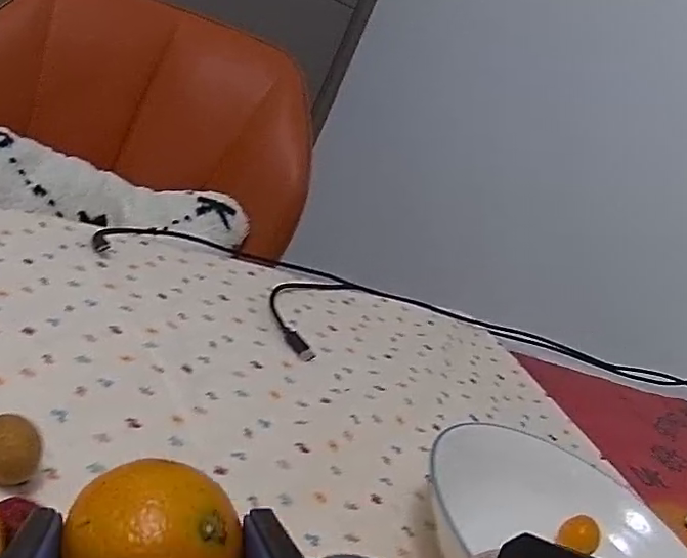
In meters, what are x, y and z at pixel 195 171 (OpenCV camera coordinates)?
(-0.182, -0.136, 0.937)

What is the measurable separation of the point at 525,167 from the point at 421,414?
97.9 centimetres

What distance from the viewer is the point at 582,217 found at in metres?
1.263

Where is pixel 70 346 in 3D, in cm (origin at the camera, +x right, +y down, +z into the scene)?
(-13.8, 3.4, 36.7)

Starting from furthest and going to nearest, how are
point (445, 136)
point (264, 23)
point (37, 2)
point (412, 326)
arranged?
point (264, 23) → point (445, 136) → point (37, 2) → point (412, 326)

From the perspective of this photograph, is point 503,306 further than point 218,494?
Yes

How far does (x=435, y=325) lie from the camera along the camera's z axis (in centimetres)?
68.6

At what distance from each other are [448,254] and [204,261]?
0.984m

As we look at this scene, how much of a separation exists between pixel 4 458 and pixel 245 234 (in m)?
0.650

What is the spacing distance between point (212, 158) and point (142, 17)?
0.699ft

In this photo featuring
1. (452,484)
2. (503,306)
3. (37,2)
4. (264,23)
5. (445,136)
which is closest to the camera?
(452,484)

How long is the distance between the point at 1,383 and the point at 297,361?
0.686 ft

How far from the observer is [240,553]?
14.2 centimetres

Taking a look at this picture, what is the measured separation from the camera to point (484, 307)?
4.598 feet

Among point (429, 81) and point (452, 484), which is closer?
point (452, 484)

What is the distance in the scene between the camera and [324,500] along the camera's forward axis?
1.152 ft

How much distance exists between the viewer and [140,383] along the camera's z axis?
14.51 inches

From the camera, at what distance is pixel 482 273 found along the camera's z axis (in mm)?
1420

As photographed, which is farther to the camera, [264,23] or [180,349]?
[264,23]

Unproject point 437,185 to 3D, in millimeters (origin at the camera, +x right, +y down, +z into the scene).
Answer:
(198, -191, 1565)

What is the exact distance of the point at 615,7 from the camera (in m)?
1.263

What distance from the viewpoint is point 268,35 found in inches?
70.25

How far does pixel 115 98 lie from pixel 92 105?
3.0 cm
